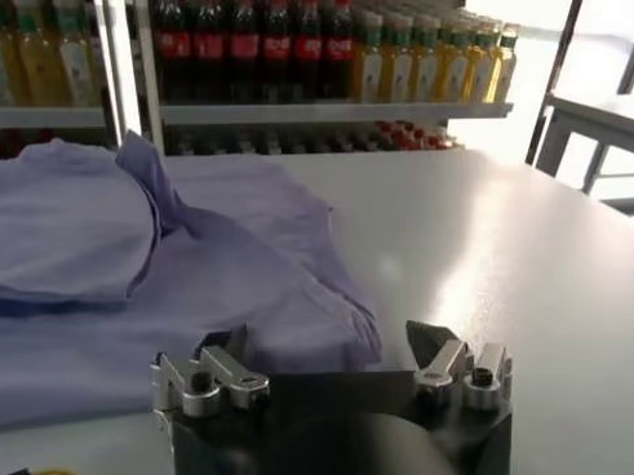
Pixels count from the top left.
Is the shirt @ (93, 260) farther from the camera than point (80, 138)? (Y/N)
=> N
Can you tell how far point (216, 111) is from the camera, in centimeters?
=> around 91.9 cm
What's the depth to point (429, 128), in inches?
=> around 51.0 in
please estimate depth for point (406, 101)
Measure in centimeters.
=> around 104.7 cm
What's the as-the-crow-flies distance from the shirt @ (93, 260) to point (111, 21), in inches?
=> around 24.9 in
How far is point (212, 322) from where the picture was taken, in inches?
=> around 9.8 in
